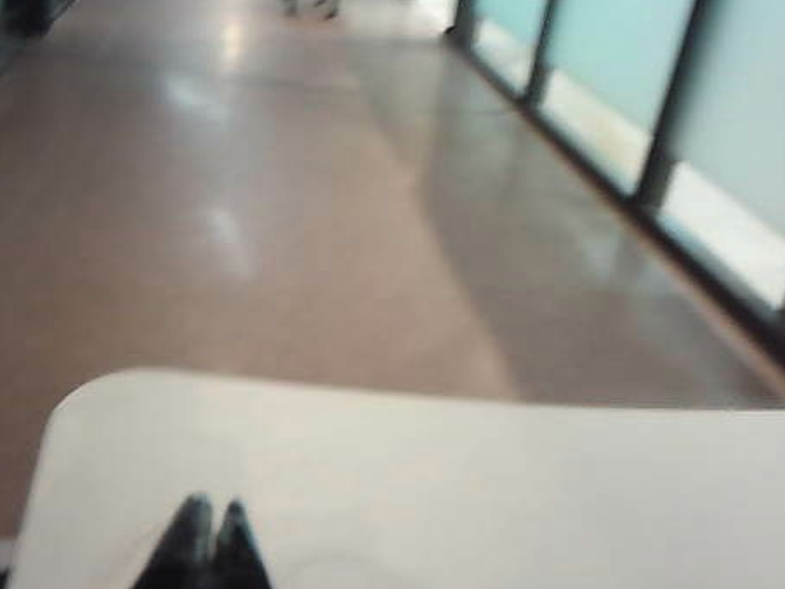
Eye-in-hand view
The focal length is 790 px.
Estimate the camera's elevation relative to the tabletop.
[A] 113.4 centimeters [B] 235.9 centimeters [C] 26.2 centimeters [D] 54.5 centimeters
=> [C] 26.2 centimeters
